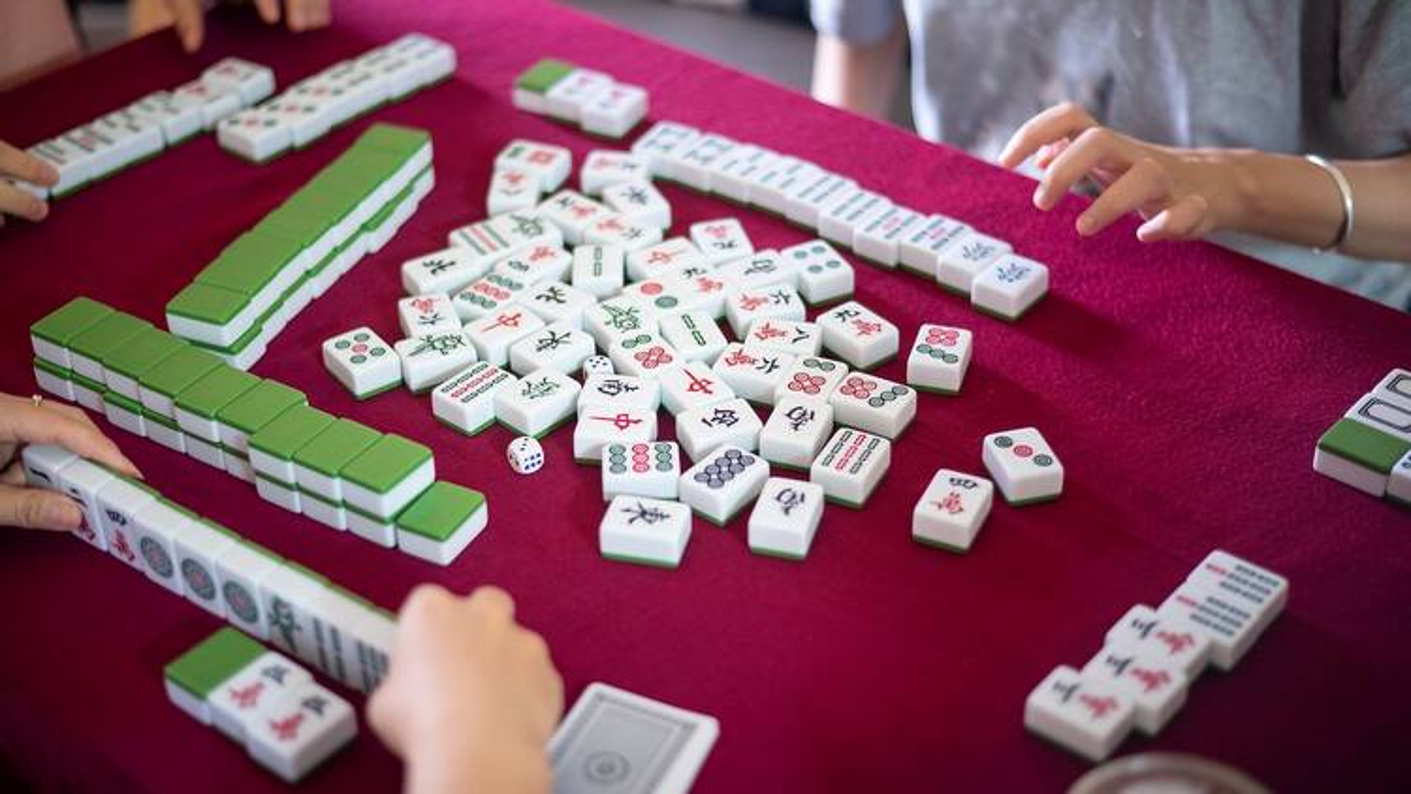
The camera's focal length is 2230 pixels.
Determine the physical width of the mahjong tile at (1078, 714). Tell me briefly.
Approximately 2.9 cm.
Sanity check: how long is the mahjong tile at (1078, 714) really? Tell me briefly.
Around 4.4 cm long.
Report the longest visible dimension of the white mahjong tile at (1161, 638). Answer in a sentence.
My estimate is 4.2 cm.
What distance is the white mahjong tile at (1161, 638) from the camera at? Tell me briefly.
93.9 cm.
